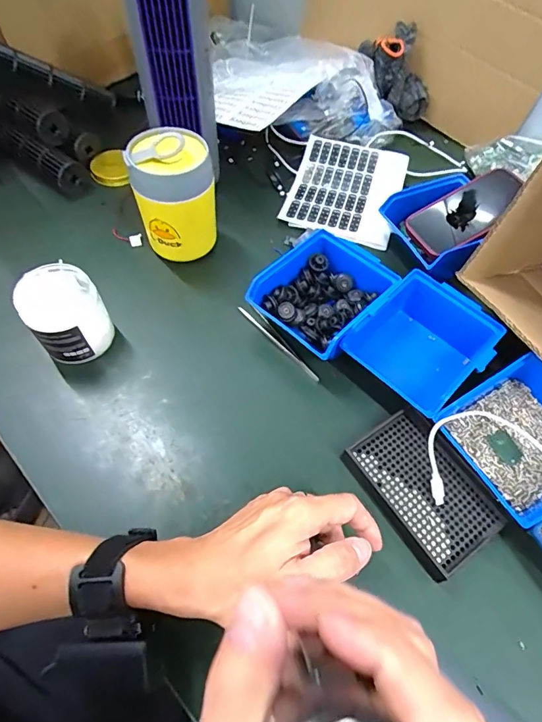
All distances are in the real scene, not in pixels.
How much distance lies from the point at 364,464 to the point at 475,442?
116mm

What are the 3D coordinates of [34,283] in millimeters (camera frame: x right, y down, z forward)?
(-235, -77, 423)

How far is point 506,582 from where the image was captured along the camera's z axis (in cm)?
36.7

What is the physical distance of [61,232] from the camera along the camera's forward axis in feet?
1.931

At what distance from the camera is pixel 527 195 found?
383 millimetres

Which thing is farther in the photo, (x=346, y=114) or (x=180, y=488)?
(x=346, y=114)

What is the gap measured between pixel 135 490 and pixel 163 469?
1.23 inches

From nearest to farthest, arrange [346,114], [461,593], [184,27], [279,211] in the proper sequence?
[461,593] → [184,27] → [279,211] → [346,114]

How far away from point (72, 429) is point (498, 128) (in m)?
0.817

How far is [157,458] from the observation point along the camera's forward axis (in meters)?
0.414

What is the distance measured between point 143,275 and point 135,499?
0.298 meters

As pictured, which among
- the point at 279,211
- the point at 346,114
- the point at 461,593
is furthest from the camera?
the point at 346,114

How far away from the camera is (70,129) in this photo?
62.4 centimetres

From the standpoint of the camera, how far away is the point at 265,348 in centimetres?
47.6

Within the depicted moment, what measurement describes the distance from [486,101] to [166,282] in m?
0.633

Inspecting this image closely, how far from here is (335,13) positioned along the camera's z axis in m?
0.756

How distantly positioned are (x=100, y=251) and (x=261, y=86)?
36.7 cm

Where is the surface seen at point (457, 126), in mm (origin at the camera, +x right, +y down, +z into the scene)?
(327, -411, 727)

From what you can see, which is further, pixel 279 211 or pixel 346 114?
pixel 346 114

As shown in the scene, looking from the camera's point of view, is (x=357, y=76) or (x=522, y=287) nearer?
(x=522, y=287)

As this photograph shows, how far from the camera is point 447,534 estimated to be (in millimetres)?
371

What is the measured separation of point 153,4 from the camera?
0.450 m

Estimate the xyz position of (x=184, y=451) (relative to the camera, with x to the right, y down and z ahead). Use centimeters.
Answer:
(-8.6, 9.0, 42.0)
